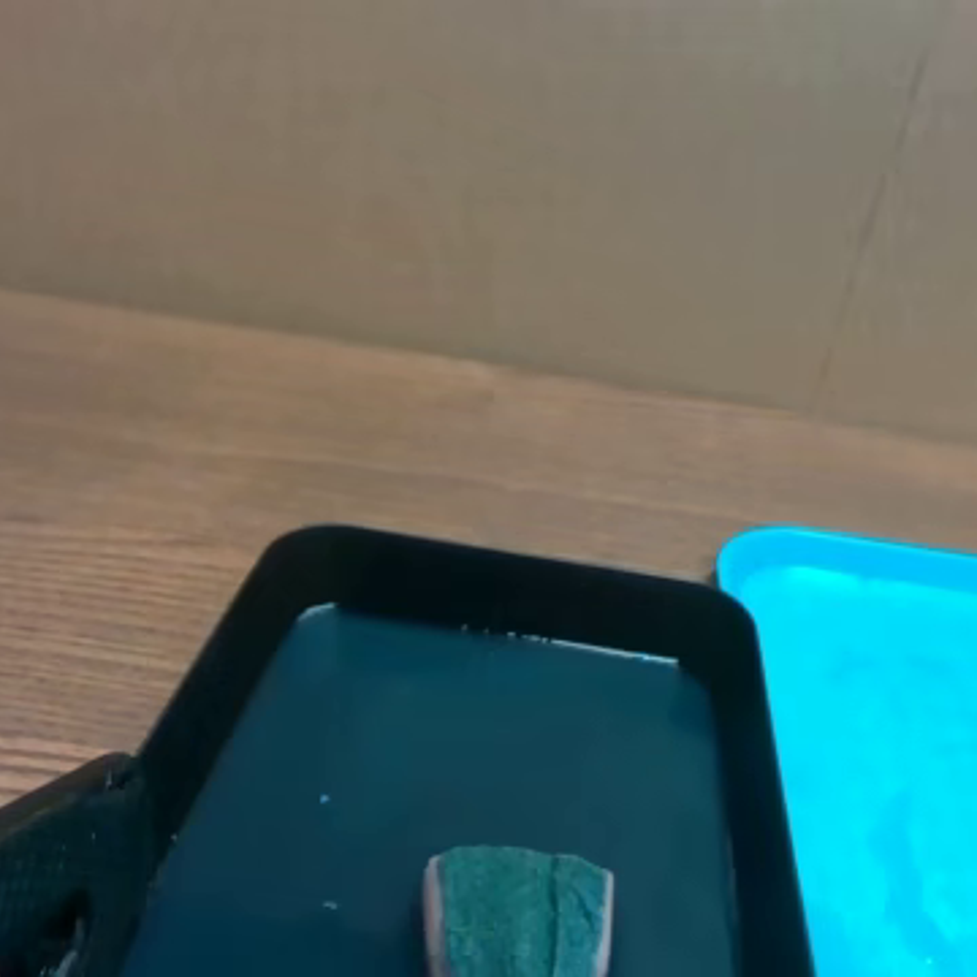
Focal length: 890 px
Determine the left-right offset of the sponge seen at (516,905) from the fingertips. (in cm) Lining my fingers up with the sponge seen at (516,905) takes a sideways move of 1.8 cm left.
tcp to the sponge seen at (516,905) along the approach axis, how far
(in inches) The along-axis distance from the fingertips to the sponge seen at (516,905) works out to 3.6 in.
